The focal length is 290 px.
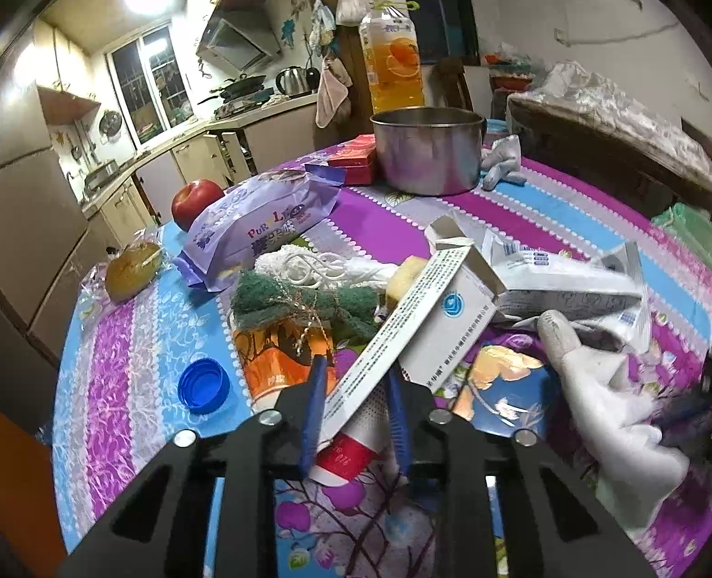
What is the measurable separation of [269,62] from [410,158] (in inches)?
82.06

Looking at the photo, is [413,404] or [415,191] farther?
[415,191]

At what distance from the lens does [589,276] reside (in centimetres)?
13.3

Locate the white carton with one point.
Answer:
[414,333]

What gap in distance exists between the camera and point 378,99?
0.390 metres

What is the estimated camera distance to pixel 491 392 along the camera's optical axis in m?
0.129

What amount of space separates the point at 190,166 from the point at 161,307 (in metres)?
2.594

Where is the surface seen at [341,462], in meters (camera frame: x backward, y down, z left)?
(-0.115, 0.081, 0.007)

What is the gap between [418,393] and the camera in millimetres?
89

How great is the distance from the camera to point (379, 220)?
285 mm

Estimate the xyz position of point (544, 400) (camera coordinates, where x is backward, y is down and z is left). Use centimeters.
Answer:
(-11.9, 6.0, -10.1)

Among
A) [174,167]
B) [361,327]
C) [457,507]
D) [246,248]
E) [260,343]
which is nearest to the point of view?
[457,507]

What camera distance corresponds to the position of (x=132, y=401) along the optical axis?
0.168m

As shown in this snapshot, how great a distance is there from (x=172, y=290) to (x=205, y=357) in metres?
0.123

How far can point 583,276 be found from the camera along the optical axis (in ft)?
0.440

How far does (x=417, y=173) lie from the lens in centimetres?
29.2

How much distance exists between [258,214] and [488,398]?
230 millimetres
